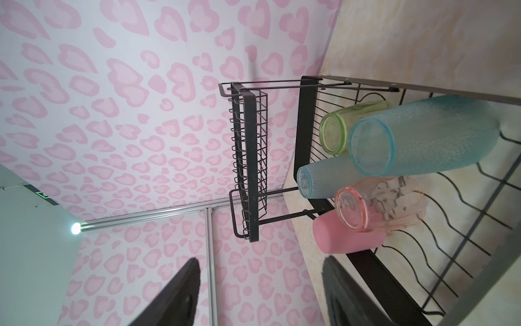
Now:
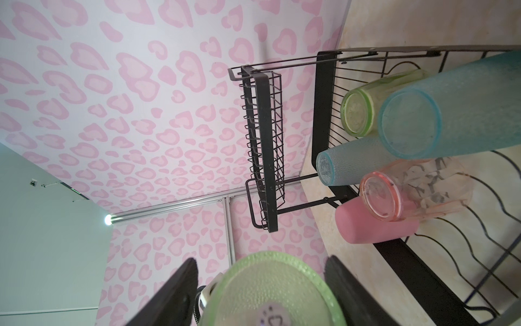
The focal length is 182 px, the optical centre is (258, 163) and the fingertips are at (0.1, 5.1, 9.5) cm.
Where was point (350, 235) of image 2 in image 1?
[326, 245]
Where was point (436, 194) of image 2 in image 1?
[397, 208]
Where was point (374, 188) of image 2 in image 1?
[346, 202]
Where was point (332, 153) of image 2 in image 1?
[311, 168]
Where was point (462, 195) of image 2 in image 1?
[418, 210]
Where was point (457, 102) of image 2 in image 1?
[406, 132]
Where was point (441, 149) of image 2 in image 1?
[395, 169]
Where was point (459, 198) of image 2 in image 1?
[415, 212]
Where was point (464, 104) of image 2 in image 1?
[412, 134]
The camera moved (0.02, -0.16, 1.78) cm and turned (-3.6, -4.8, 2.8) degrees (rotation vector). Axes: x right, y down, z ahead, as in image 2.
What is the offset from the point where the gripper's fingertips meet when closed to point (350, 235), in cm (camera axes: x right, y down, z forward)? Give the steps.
Match in image 1: (326, 245)
Lens distortion: small
With the camera's turn undone = (326, 245) rotated by (3.6, 4.8, -2.8) degrees = (346, 230)
Parallax in y = 230 - 235 = -5 px, too small to triangulate
Depth by eye: about 29.9 cm
Right of the camera: about 15.1 cm
Down from the camera: about 10.9 cm
Offset = (right, down, depth) - fingertips = (15.1, 10.9, 29.9) - (0.1, 5.1, 9.5) = (15.0, 5.8, 20.4) cm
Between the fingers? no
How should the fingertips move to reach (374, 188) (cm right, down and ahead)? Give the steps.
Match in image 1: (346, 202)
Lens distortion: small
With the camera's turn undone = (346, 202) rotated by (3.6, 4.8, -2.8) degrees = (366, 187)
Parallax in x = 366 - 374 = -8 px, too small to triangulate
Depth by eye: about 24.7 cm
Right of the camera: about 15.8 cm
Down from the camera: about 3.2 cm
Offset = (right, down, depth) - fingertips = (15.8, 3.2, 24.7) - (0.1, 5.1, 9.5) = (15.7, -1.9, 15.2) cm
Between the fingers? no
